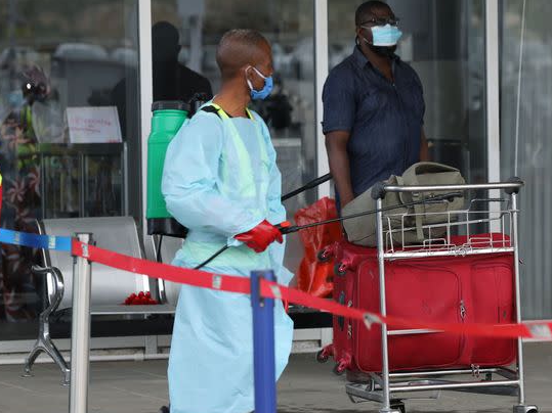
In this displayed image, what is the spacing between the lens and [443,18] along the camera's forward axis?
72.1 ft

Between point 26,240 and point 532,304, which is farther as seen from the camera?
point 532,304

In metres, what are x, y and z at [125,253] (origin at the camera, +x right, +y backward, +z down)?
(-1.01, -20.05, 0.31)

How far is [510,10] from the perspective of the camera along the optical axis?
2211 cm

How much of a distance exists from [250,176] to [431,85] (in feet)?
31.7

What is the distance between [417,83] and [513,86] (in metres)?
6.42

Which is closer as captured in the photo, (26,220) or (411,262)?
(411,262)

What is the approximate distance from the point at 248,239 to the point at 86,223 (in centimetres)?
854

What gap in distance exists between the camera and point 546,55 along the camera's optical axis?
2236 cm

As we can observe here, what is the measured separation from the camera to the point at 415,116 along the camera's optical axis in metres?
15.7

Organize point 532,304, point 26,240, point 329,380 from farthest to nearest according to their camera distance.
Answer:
point 532,304 → point 329,380 → point 26,240

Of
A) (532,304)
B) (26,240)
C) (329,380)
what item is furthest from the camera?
(532,304)

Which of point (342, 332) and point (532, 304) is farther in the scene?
point (532, 304)

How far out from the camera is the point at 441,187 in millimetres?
12985

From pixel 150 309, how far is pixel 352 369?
5.00 metres

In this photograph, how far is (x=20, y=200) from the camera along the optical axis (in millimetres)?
20595

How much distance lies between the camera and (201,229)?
12302mm

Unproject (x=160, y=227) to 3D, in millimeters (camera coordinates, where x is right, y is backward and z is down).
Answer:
(-732, -18947, 133)

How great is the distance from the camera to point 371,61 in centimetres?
1541

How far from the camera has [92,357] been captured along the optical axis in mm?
20607

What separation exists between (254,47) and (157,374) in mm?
7033

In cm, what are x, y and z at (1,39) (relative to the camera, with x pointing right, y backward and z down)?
(-187, -2043, -114)

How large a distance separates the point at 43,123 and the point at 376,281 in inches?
302
